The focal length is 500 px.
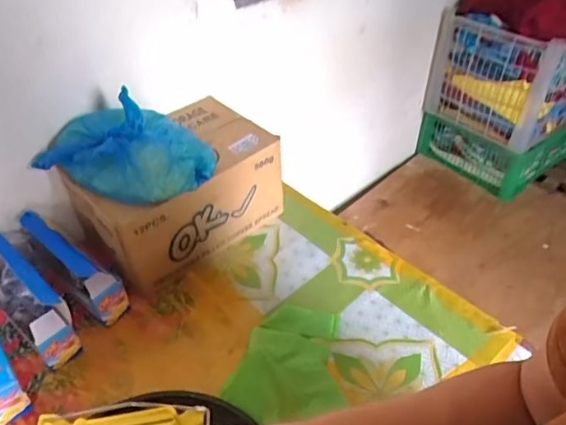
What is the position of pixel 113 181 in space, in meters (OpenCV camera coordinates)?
(-0.221, -0.040, 0.658)

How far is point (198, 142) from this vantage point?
2.315 feet

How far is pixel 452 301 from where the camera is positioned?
2.390 feet

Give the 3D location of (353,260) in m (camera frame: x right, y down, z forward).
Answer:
(0.113, 0.077, 0.798)

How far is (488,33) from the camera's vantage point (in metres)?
1.477

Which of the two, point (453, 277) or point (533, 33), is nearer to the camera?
point (453, 277)

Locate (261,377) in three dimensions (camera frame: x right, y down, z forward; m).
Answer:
(-0.027, 0.204, 0.617)

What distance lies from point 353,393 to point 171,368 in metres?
0.237

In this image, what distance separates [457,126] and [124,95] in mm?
1125

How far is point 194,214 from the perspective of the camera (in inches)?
28.37

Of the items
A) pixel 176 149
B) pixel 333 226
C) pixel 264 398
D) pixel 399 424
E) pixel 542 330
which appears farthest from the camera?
pixel 542 330

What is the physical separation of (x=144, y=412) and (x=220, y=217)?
0.301m

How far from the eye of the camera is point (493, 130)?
4.709 feet

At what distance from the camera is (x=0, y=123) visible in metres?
0.664

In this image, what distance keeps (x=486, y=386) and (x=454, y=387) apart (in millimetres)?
31

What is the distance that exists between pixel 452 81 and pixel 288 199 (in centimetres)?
95.6

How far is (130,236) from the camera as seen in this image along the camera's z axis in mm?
662

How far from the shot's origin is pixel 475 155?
1496mm

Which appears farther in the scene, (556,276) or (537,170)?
(537,170)

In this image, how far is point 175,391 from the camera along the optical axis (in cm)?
62.4

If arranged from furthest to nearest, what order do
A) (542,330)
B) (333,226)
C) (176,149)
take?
(542,330) → (333,226) → (176,149)

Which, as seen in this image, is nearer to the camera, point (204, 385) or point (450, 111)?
point (204, 385)

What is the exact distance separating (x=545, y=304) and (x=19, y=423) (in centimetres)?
105.5
